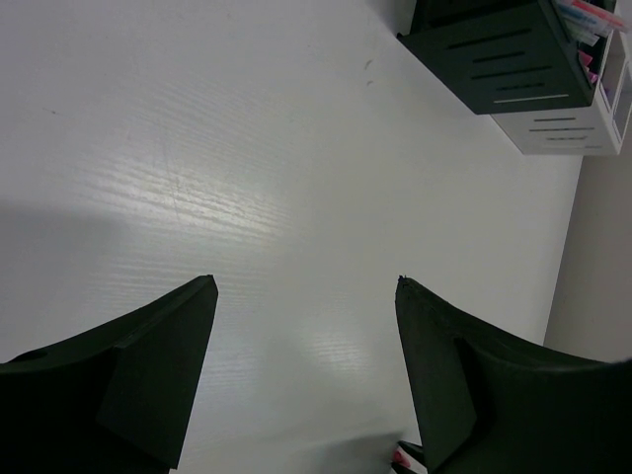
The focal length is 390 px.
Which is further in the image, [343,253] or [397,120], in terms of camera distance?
[397,120]

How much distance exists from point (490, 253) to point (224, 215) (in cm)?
46.4

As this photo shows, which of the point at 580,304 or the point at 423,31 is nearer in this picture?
the point at 423,31

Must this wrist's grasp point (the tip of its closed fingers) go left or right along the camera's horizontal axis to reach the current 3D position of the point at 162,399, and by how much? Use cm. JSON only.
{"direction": "left", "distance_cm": 3.5}

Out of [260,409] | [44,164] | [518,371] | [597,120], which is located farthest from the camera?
[597,120]

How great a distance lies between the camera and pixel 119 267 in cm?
23.3

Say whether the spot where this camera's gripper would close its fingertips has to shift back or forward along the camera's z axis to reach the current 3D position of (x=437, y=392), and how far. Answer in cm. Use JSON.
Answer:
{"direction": "back", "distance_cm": 5.3}

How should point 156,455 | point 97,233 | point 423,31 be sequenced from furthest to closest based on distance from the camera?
1. point 423,31
2. point 97,233
3. point 156,455

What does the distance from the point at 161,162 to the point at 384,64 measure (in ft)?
0.783

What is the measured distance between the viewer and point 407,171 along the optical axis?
421 millimetres

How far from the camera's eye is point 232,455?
12.28 inches

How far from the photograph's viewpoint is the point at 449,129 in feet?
1.534

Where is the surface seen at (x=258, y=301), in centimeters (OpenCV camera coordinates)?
(-4.9, 5.1, 30.8)

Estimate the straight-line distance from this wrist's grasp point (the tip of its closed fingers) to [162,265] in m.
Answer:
0.140

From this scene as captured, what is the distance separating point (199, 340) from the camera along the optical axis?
0.434 ft

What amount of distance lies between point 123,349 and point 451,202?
469 millimetres

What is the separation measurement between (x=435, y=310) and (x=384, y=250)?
1.020 ft

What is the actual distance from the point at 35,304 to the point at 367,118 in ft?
0.966

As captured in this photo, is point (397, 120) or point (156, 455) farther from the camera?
point (397, 120)

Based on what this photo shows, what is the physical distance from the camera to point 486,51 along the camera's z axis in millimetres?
362

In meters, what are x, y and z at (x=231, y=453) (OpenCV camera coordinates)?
(-0.071, 0.175, 0.311)

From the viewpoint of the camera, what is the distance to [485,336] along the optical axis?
8.6cm

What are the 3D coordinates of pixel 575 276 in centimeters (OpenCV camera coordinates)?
(61.6, 9.3, 92.4)

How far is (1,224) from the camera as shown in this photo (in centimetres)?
19.2

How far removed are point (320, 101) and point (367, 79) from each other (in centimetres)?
6.5

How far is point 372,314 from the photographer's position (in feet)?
1.355

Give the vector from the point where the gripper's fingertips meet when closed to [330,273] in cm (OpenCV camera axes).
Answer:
(1.7, 1.5, 21.1)
